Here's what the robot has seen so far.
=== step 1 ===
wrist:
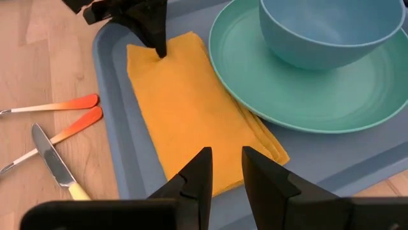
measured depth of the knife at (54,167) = 22.9 cm
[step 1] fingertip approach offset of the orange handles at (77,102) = 16.8 cm
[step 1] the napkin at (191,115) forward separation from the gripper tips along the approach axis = 13.7 cm
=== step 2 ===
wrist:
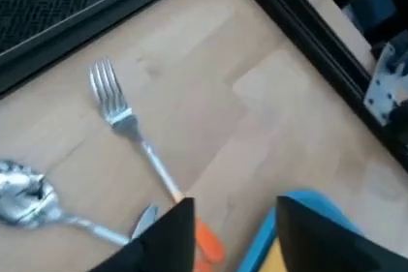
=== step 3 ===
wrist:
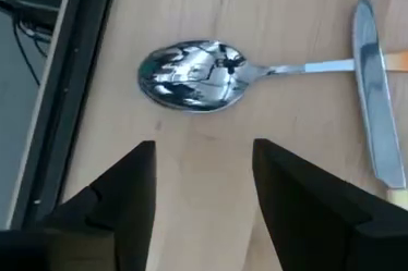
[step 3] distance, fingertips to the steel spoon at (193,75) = 7.8 cm
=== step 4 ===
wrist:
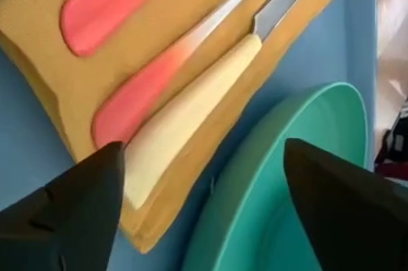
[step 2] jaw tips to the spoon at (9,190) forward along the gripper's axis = 8.1 cm
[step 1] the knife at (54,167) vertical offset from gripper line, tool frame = 7.6 cm down
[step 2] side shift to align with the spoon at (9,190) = 13.4 cm to the left
